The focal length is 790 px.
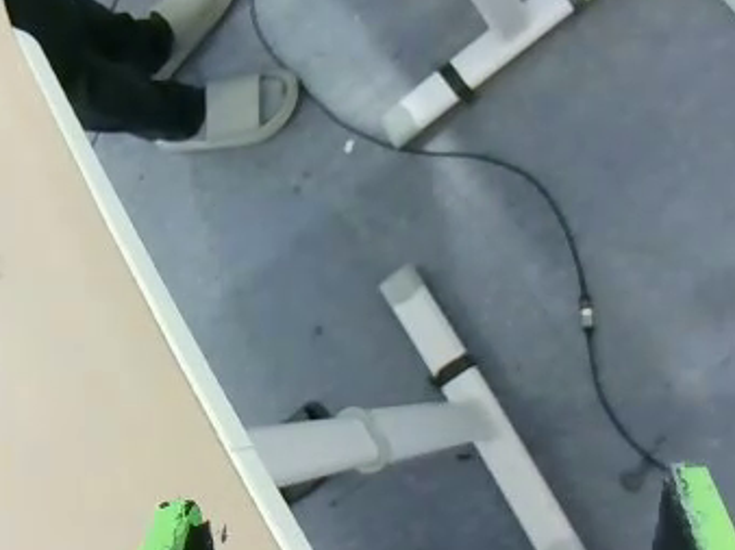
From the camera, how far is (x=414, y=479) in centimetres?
108.3

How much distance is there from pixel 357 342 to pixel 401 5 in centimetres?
53.9

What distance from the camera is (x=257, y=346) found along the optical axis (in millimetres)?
1215

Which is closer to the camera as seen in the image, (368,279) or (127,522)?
(127,522)

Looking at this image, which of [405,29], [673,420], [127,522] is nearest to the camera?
[127,522]

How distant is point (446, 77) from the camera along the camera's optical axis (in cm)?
109.9

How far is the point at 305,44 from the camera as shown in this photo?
1276 millimetres

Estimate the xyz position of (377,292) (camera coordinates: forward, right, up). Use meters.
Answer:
(1.148, 0.015, -0.025)

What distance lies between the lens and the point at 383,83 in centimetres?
120.7

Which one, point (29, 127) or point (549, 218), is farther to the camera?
point (549, 218)

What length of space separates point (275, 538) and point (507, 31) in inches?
36.00

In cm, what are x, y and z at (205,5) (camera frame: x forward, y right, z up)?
(131.1, -27.7, 47.7)

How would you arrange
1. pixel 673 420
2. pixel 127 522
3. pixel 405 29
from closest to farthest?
pixel 127 522 < pixel 673 420 < pixel 405 29

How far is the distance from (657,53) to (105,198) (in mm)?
911

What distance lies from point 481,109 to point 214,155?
465 mm

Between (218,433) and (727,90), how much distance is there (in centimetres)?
93.5

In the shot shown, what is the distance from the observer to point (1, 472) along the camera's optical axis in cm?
32.9

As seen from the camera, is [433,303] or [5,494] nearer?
[5,494]

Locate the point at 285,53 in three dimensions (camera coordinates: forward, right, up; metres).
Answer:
(1.288, -0.133, 0.375)

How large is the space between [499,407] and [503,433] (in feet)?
0.116

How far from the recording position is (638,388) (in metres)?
0.985

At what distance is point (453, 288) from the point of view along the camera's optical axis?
3.609ft

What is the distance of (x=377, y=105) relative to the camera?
1.209 metres
